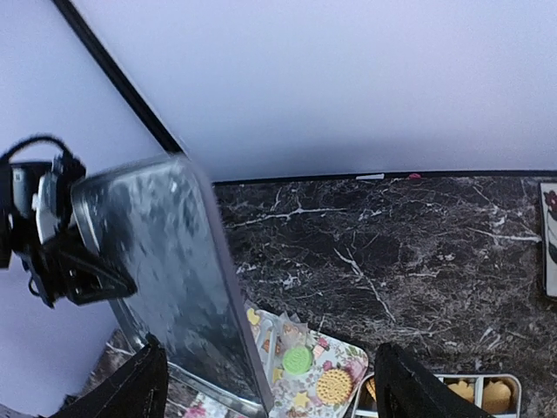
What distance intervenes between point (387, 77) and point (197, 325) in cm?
44.6

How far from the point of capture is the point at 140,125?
0.736m

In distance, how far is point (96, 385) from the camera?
20.26 inches

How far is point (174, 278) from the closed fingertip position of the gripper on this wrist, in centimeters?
10.9

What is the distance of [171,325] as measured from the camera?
21.2 centimetres

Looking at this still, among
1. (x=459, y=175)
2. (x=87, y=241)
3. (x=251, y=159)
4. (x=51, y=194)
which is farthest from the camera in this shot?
(x=251, y=159)

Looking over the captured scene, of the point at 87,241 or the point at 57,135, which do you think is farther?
the point at 57,135

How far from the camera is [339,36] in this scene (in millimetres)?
404

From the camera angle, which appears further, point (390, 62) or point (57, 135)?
point (57, 135)

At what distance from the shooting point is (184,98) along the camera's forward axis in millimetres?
651

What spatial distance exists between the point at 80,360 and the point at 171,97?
0.693 metres

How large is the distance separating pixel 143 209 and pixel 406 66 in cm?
42.7

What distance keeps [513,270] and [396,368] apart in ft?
1.245

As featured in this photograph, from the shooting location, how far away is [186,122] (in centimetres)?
71.7

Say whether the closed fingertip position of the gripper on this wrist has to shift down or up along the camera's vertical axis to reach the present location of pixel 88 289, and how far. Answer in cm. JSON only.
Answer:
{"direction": "down", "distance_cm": 2.6}

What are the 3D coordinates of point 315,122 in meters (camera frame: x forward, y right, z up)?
(0.562, 0.088, 0.170)

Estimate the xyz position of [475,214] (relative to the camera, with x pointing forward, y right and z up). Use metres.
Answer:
(0.401, 0.329, -0.008)

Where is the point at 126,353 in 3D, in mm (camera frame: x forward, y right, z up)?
(544, -312, -312)

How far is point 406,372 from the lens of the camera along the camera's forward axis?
74mm

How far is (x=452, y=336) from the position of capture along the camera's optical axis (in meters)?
0.308

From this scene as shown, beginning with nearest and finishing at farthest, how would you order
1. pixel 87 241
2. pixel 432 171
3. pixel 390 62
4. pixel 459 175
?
pixel 87 241
pixel 390 62
pixel 459 175
pixel 432 171

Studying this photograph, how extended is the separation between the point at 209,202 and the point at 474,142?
498 mm

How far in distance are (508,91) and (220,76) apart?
530mm

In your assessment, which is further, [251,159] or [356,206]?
[251,159]

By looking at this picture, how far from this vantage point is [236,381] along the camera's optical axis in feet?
0.588

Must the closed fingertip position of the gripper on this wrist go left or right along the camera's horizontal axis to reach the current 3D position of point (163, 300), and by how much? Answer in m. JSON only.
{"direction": "left", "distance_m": 0.081}

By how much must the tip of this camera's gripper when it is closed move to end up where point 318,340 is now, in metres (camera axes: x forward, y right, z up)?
(0.298, 0.068, -0.132)
